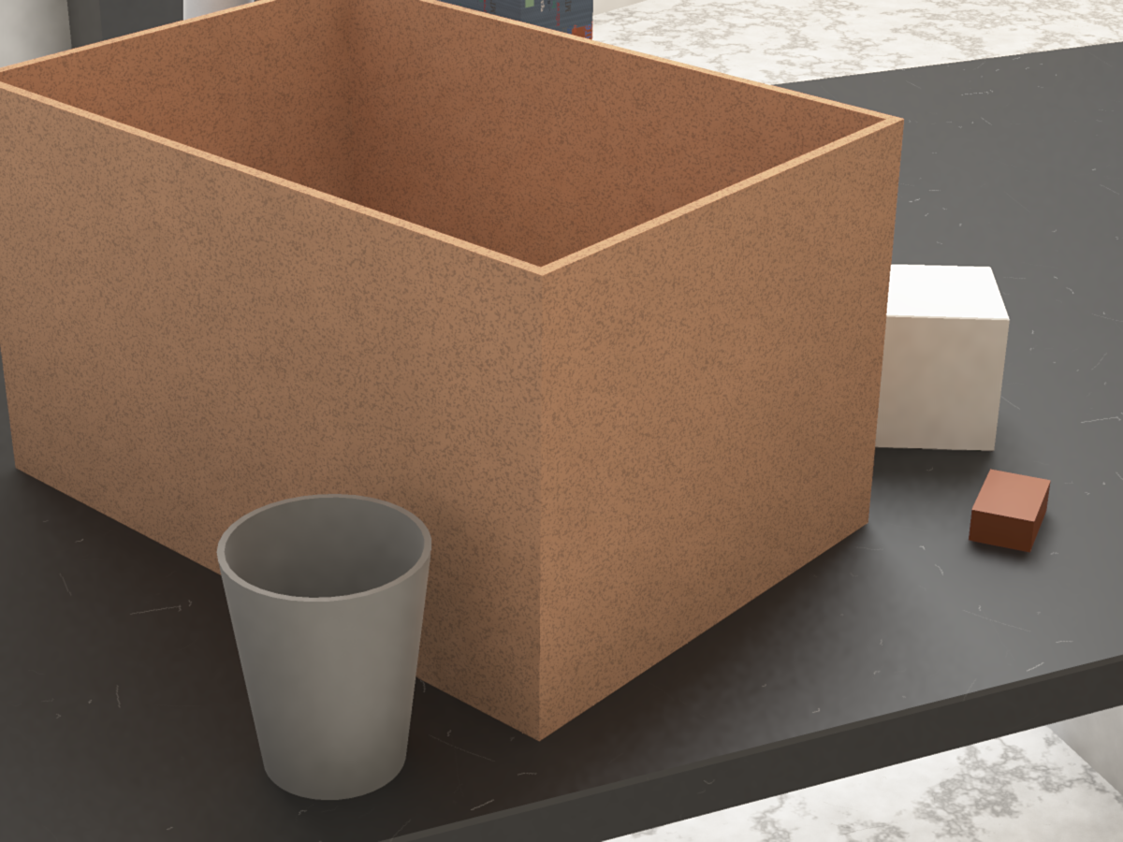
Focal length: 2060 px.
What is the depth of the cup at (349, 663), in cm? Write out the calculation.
Real size ≈ 12.7 cm
Endpoints: (312, 495), (378, 789)
Size in the image = √((378 − 312)² + (789 − 495)²) = 301 px
Depth = focal length × real size ÷ size in the image = 2060 × 12.7 ÷ 301 = 86.9 cm
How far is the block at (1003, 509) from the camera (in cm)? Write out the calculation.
Real size ≈ 3.5 cm
Endpoints: (974, 503), (1043, 517)
Size in the image = √((1043 − 974)² + (517 − 503)²) = 70 px
Depth = focal length × real size ÷ size in the image = 2060 × 3.5 ÷ 70 = 103.0 cm
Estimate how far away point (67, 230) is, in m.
1.007
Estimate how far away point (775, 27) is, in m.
4.614
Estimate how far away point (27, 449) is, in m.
1.103
